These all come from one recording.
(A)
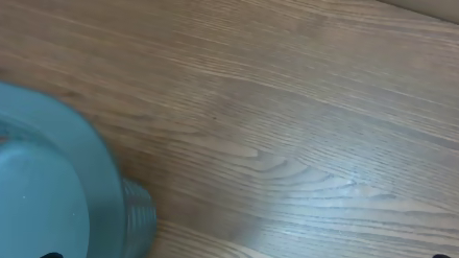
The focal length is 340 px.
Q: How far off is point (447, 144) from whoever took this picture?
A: 43.6 cm
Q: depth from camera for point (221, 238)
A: 42.7 cm
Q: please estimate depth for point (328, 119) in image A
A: 45.1 cm
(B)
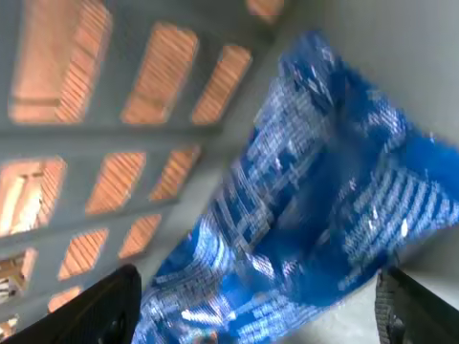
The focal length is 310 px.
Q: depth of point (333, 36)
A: 9.8 cm
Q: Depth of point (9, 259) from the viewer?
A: 9.0 cm
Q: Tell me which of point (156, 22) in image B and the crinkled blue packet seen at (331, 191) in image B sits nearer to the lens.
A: Point (156, 22) in image B
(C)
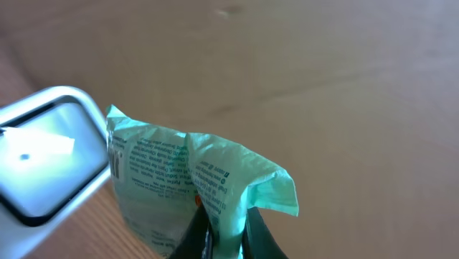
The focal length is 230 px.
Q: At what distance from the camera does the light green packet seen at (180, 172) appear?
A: 9.8 cm
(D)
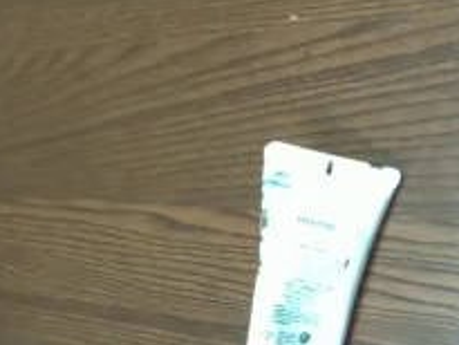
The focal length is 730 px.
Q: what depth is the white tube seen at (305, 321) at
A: 39.3 cm
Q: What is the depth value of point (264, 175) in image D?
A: 41.2 cm
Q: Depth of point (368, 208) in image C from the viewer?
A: 34.3 cm
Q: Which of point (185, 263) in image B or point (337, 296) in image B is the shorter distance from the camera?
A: Point (337, 296) in image B
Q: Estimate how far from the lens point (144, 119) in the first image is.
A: 46.3 cm
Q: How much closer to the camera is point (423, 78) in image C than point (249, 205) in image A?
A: 18.5 cm
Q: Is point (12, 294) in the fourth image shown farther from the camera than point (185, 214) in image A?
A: Yes
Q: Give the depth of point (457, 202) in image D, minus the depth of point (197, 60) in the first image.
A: -8.6 cm
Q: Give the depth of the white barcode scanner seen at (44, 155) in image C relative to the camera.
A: 17.0 cm
